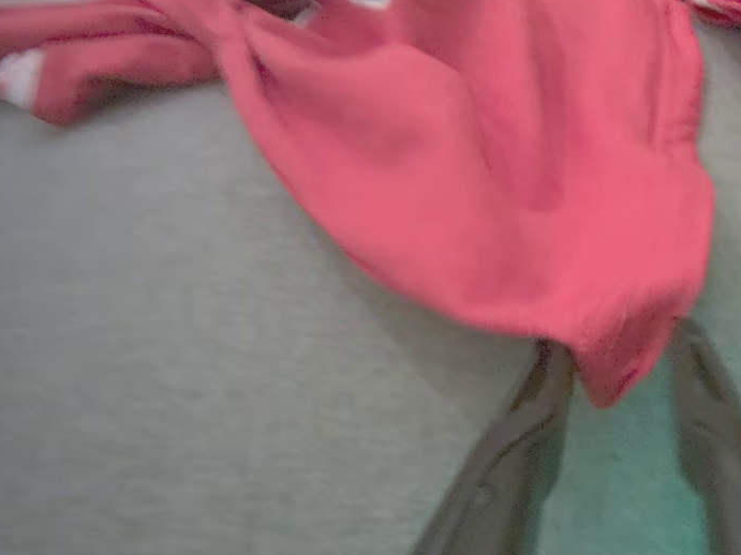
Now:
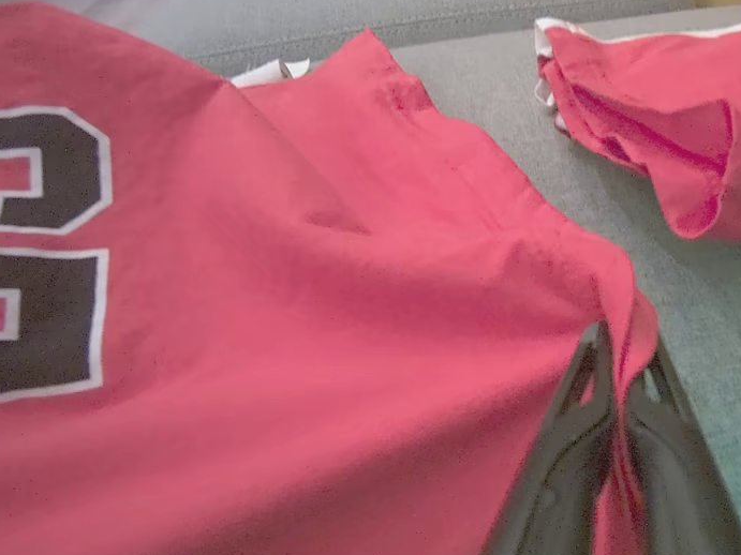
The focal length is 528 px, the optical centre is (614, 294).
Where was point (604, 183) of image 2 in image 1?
[728, 51]
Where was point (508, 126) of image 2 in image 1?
hidden
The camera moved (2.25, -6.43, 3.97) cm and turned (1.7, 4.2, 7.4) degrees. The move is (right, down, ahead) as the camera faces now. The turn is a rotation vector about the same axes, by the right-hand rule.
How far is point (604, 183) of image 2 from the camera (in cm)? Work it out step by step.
Match in image 1: (728, 51)
Lens distortion: small
With the camera's turn undone = (728, 51) rotated by (-1.7, -4.2, -7.4) degrees = (657, 62)
Shift in y = 62 - 183 = -121 px
Pixels from centre = 62 - 294 = -232 px
Depth = (focal length * move down - pixels from centre * move ahead) / shift = (528 * (-6.43) - (-232) * 3.97) / (-121) = (-3395.04 - (-921.04)) / (-121) = -2474 / (-121) = 20.4 cm
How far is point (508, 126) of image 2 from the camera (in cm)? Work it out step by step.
Match in image 1: hidden, so can't triangulate
Depth ≈ 22.9 cm
